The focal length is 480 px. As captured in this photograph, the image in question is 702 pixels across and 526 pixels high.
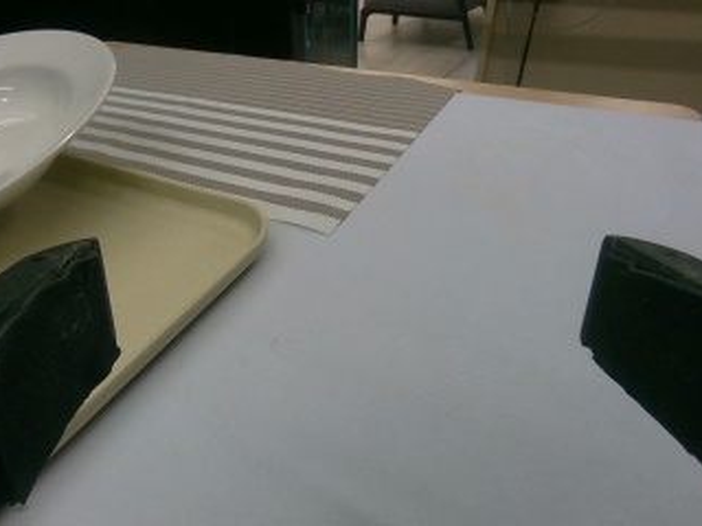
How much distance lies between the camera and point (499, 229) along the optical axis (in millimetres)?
267

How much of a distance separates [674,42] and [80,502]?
5.226ft

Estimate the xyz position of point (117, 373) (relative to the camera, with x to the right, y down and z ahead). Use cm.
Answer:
(-8.6, 4.1, 16.9)

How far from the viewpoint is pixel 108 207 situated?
0.919 feet

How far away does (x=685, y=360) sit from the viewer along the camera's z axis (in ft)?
0.239

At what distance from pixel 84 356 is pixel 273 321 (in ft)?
0.449

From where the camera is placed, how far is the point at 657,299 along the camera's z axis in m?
0.076

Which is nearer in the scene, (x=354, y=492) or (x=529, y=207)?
(x=354, y=492)

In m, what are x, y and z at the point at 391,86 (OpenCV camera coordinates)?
(0.038, -0.170, 0.463)

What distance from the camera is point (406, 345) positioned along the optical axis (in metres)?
0.199

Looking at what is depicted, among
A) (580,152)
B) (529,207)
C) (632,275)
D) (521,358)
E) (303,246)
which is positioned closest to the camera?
(632,275)

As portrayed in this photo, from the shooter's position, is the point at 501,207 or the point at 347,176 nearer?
the point at 501,207

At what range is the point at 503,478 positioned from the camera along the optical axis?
0.153 meters

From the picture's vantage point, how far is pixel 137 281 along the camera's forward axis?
22.5cm

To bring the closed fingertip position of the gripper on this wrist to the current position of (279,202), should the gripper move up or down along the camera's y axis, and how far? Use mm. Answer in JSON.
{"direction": "up", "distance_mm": 43}

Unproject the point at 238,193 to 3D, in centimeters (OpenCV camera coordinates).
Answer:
(-7.2, -4.4, 29.9)

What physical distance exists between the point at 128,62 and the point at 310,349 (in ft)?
1.676

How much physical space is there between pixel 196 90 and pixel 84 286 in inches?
17.14

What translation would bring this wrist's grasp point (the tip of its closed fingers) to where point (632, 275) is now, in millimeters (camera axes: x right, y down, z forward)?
(45, -5, -33)

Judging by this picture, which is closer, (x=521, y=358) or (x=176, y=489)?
(x=176, y=489)

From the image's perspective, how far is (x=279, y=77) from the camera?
0.492m

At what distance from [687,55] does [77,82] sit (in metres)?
1.496

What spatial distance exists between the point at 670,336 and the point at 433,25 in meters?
4.069

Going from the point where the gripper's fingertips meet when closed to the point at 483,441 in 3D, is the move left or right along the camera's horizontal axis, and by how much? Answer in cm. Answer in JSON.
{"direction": "right", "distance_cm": 4.5}

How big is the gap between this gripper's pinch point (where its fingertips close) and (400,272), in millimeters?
128

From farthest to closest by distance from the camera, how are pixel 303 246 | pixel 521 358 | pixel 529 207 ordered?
pixel 529 207
pixel 303 246
pixel 521 358

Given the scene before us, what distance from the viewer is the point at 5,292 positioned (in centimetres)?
6.4
